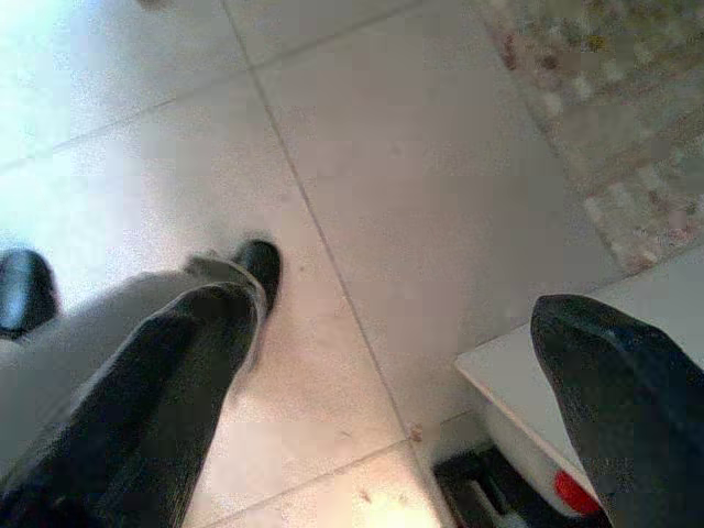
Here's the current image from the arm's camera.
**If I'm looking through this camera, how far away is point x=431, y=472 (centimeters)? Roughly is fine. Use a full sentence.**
Point x=431, y=472 sits 65 cm from the camera.

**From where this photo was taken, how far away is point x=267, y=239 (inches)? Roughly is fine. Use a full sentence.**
Point x=267, y=239 sits 25 in from the camera.

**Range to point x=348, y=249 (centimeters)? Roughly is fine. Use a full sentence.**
In this image, the depth of point x=348, y=249 is roughly 64 cm.

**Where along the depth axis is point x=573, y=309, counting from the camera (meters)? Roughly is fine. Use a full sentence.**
Point x=573, y=309 is at a depth of 0.09 m.

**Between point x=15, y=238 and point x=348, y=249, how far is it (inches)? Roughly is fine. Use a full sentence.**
Between point x=348, y=249 and point x=15, y=238, the distance is 18 in.

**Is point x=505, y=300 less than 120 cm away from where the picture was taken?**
yes

